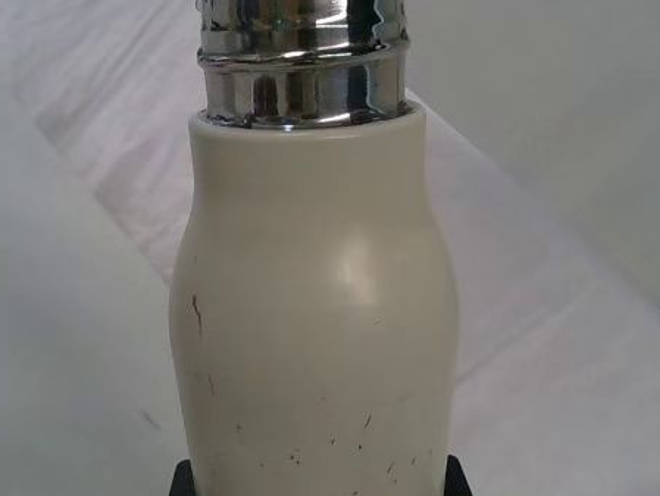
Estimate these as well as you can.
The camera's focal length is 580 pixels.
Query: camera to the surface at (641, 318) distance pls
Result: Measured from the camera, the surface at (641, 318) is 50.1 cm away.
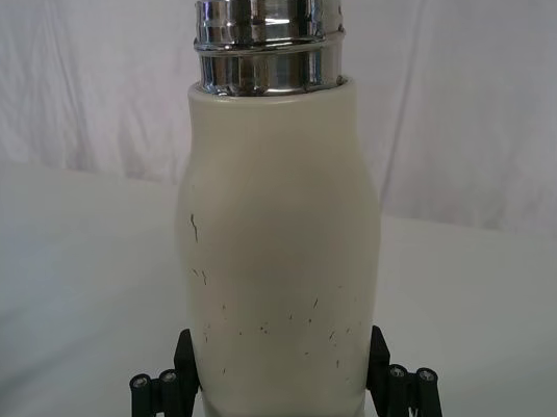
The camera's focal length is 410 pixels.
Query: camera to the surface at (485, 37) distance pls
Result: Measured from the camera, the surface at (485, 37) is 40.5 cm away.
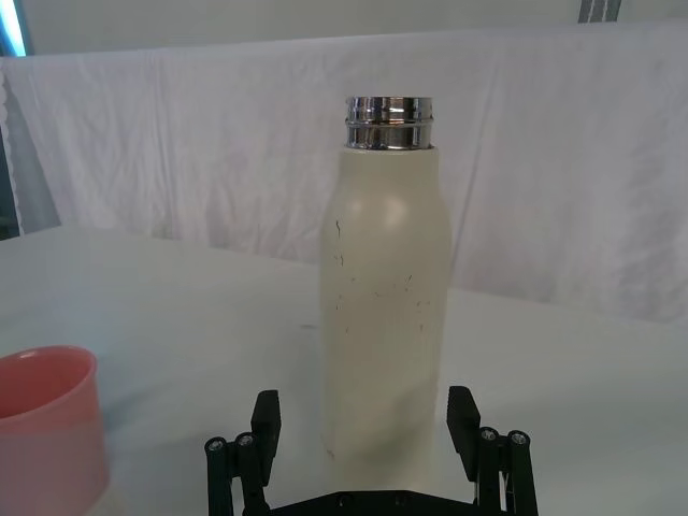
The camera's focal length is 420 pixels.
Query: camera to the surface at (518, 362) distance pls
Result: Measured from the camera, the surface at (518, 362) is 38.7 cm away.
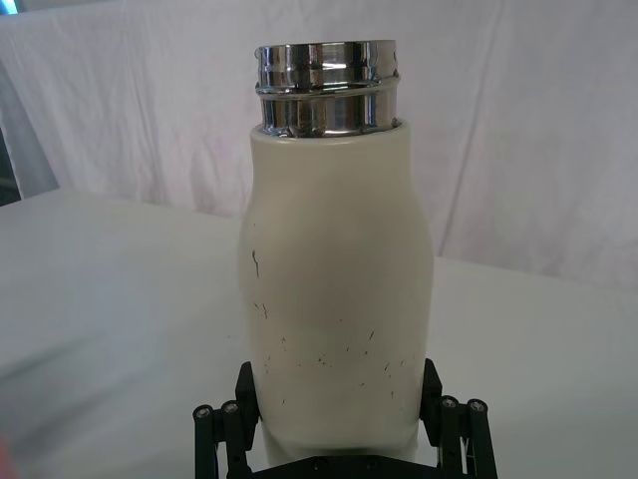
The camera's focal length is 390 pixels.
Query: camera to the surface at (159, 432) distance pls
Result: Measured from the camera, the surface at (159, 432) is 25.7 cm away.
